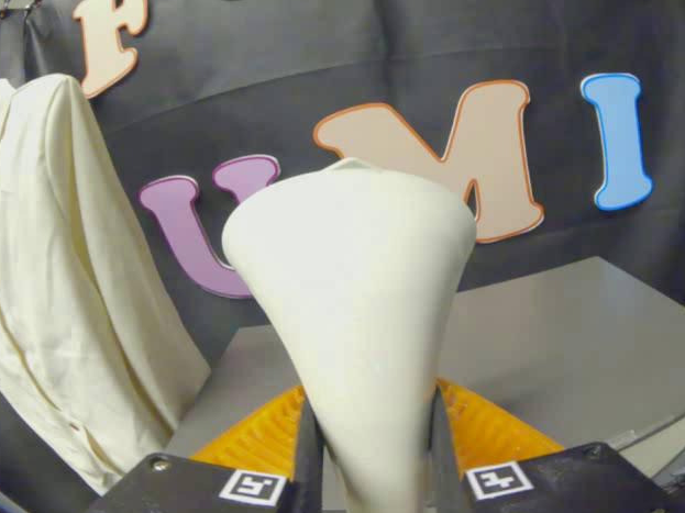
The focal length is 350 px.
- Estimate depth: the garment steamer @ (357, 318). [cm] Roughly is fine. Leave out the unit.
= 10
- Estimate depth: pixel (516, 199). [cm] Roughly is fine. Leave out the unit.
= 55
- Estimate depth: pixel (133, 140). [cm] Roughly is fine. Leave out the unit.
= 56
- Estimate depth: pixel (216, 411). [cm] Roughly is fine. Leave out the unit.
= 33
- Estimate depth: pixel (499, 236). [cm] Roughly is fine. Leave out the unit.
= 59
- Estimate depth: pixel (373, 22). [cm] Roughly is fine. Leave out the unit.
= 44
